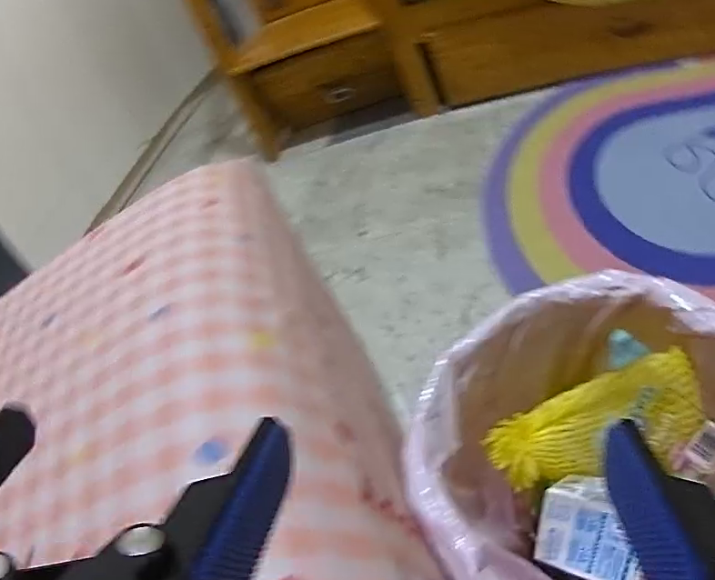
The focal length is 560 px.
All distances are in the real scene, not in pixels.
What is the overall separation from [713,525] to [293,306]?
1.144 feet

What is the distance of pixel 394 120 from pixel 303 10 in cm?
49.1

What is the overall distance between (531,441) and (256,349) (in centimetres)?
21.5

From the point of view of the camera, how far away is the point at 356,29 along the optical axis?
1.241 m

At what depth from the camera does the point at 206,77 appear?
7.697ft

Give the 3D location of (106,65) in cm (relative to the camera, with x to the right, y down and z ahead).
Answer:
(-91.6, -78.2, 174.5)

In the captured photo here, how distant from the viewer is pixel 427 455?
383 millimetres

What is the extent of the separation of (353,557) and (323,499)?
3.3 cm

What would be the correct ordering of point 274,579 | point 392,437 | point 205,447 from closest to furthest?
point 274,579, point 205,447, point 392,437

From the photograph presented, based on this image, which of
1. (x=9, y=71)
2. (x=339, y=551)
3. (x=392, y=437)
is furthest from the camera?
(x=9, y=71)

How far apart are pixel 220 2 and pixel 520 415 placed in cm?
269.0

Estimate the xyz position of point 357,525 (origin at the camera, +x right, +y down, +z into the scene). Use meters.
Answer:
(-0.002, 0.110, 0.248)

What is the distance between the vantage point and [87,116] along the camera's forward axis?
164.7 cm

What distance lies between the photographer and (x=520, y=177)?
40.04 inches

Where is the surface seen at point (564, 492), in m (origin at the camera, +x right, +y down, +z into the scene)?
(0.148, 0.151, 0.375)

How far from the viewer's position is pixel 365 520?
0.837ft

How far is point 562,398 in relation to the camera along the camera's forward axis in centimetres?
39.8

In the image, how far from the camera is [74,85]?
1.592 meters

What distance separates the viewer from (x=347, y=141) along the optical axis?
1.414 metres

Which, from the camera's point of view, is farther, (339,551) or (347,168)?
(347,168)

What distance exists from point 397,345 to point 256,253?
1.499 feet

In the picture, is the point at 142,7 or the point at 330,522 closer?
the point at 330,522

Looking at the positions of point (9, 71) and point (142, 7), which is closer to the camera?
point (9, 71)
